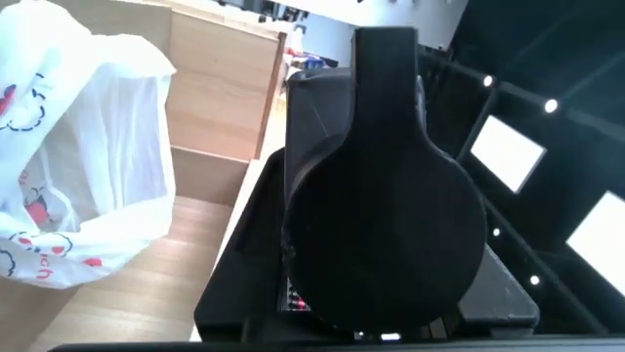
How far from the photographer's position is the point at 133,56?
355mm

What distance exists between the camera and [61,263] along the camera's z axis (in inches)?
14.57

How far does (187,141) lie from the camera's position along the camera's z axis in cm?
84.3

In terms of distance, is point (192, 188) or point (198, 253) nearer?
point (198, 253)

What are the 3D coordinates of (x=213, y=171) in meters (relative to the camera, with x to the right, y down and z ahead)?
(-0.266, -0.010, 0.859)

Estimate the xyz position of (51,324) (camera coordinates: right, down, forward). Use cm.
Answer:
(-41.4, 23.6, 50.1)

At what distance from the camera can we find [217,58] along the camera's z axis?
2.497 feet

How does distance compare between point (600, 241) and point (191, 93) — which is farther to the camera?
point (600, 241)

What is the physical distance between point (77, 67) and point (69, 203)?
9.80 inches

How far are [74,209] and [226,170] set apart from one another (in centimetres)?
41.7

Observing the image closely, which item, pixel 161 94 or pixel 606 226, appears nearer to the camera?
pixel 161 94

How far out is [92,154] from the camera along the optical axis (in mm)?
448

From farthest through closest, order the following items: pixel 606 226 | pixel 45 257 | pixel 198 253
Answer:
1. pixel 606 226
2. pixel 198 253
3. pixel 45 257

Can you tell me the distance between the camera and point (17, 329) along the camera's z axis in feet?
1.428

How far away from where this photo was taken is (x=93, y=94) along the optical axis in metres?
0.409

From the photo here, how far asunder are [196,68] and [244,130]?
187mm

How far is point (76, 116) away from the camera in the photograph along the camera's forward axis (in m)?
0.409

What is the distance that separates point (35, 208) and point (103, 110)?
0.151m

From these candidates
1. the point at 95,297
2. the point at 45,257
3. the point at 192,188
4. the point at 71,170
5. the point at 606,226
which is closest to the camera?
the point at 45,257

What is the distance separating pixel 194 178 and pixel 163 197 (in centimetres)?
36.5

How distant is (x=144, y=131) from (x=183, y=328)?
0.339m

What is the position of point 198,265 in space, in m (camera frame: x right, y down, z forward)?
(-0.243, 0.193, 0.682)

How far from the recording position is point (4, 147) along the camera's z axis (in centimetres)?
28.5
